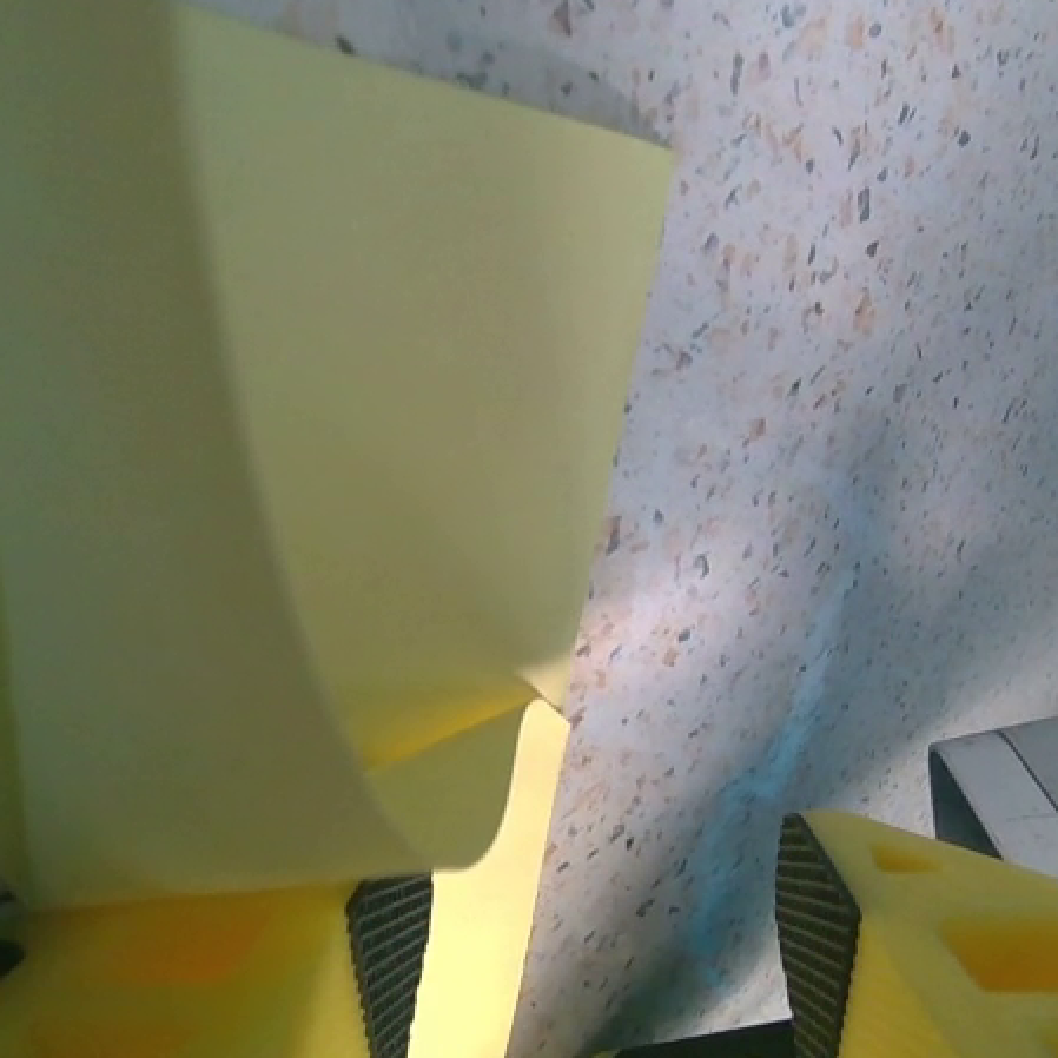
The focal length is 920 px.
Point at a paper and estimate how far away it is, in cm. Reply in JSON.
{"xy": [302, 321], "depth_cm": 6.4}
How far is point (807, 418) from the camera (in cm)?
13.0
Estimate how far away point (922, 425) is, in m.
0.164
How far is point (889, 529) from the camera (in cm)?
17.1
